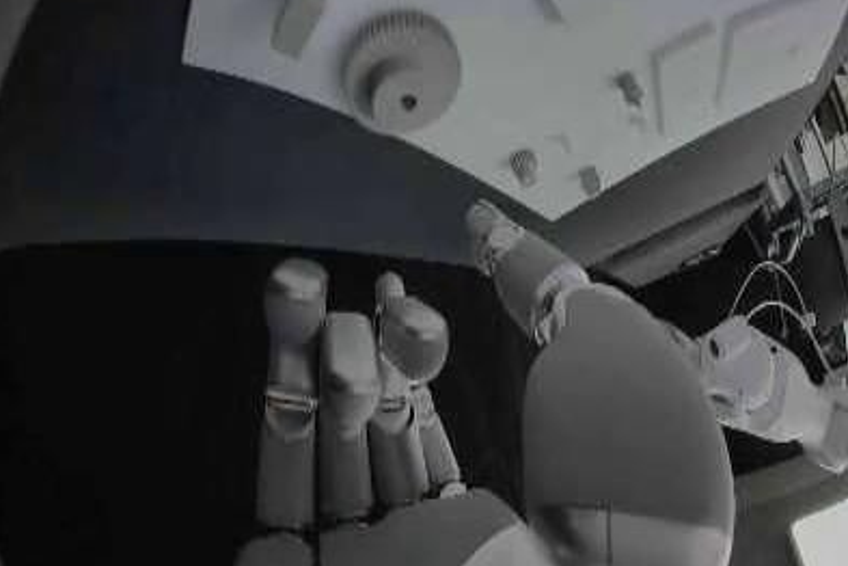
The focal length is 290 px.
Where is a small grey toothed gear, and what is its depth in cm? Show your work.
Pixel: (400, 76)
Endpoints: (402, 11), (402, 132)
Size in pixels = 132 - 11 = 121 px
Physical size ≈ 4.9 cm
Distance from the camera = focal length · physical size / size in pixels = 290 · 4.9 / 121 = 11.7 cm
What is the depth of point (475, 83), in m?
0.148
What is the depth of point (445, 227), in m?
0.325
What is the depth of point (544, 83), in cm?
15.8
